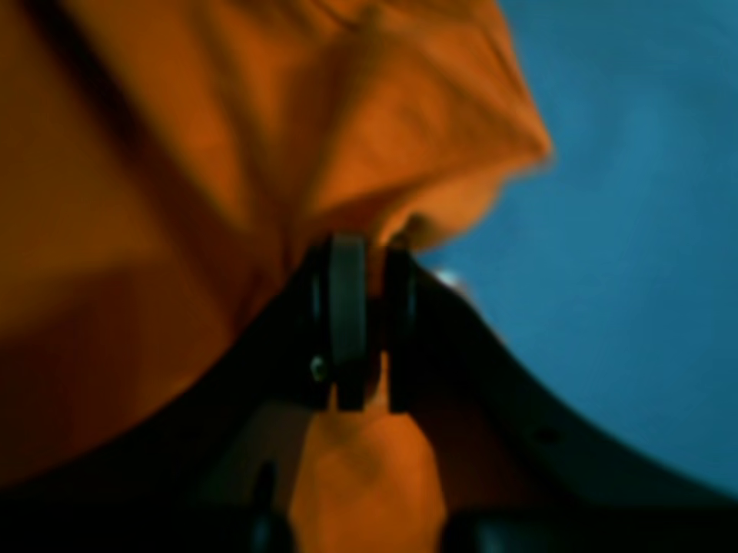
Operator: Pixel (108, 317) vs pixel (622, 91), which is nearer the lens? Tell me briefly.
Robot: Should be pixel (108, 317).
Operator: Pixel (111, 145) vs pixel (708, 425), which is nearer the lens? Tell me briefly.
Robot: Should be pixel (111, 145).
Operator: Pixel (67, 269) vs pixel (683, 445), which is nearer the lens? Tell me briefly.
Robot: Should be pixel (67, 269).
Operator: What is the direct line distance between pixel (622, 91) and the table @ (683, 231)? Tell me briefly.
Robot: Estimated: 71 millimetres.
